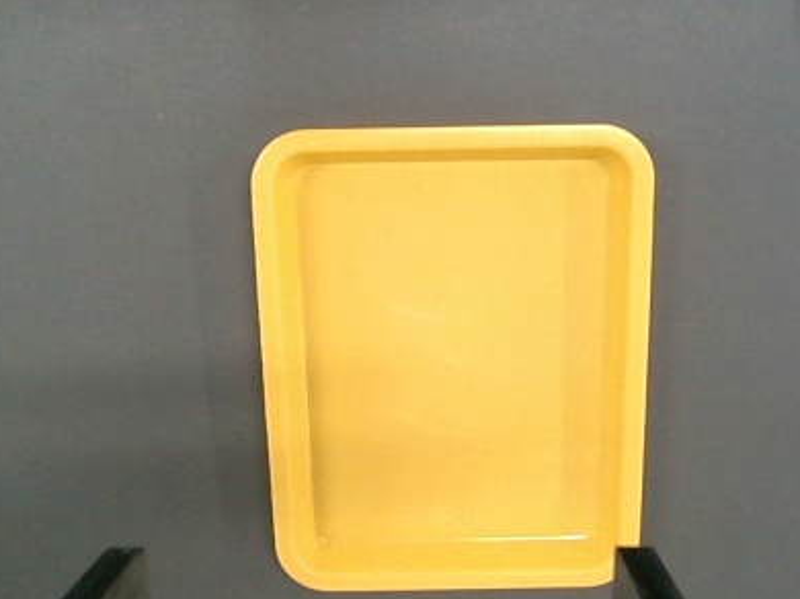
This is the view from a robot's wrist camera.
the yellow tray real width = 26.2 centimetres
